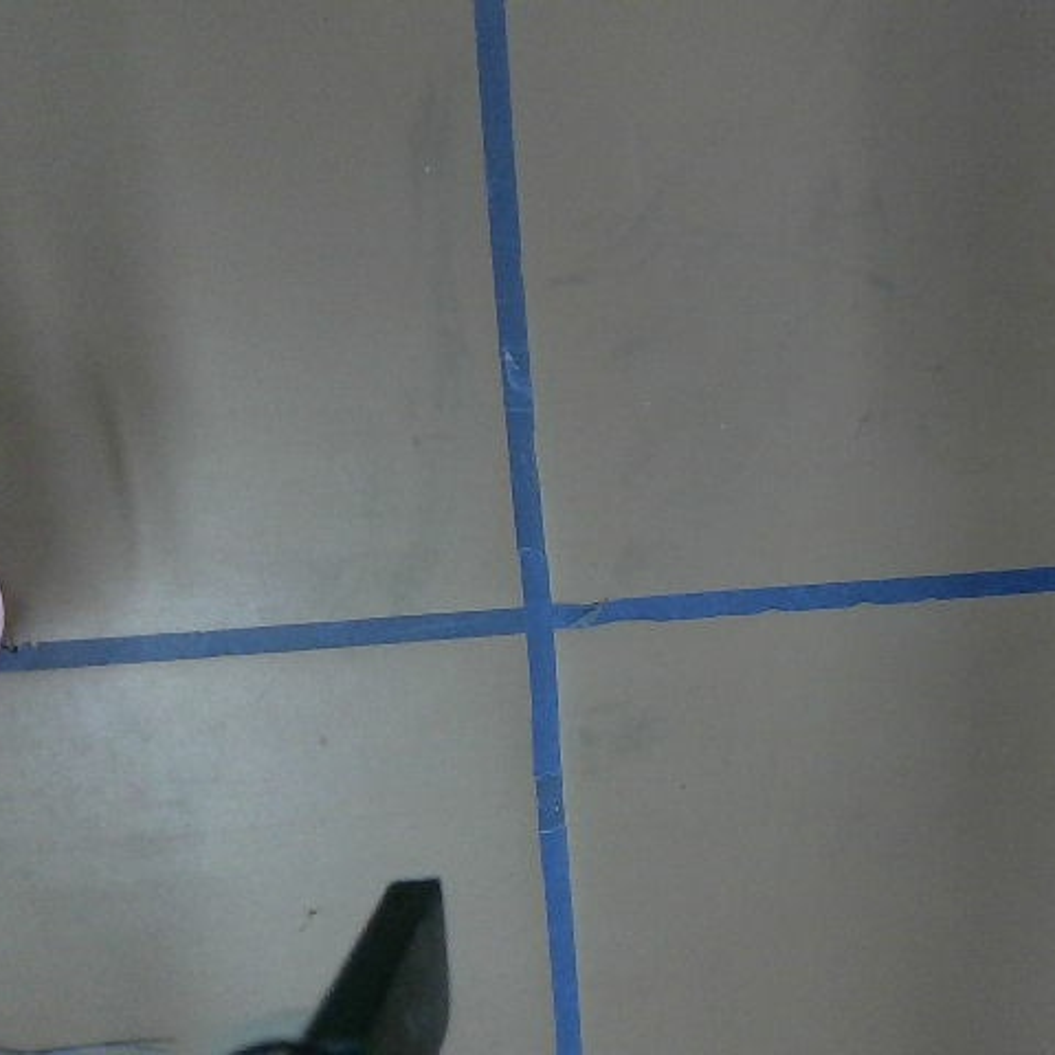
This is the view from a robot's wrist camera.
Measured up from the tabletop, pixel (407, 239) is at 0in.
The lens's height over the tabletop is 14in.
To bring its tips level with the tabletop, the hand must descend 9in.
